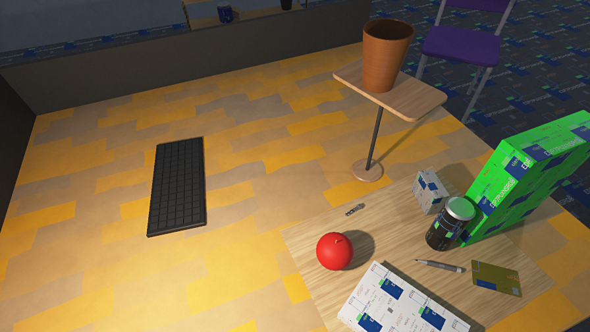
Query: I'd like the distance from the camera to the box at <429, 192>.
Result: ~65.6 cm
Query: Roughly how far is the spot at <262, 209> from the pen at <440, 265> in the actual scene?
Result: ~40.3 cm
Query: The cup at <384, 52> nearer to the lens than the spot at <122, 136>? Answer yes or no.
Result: yes
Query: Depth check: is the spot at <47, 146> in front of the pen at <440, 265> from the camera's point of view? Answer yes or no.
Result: no
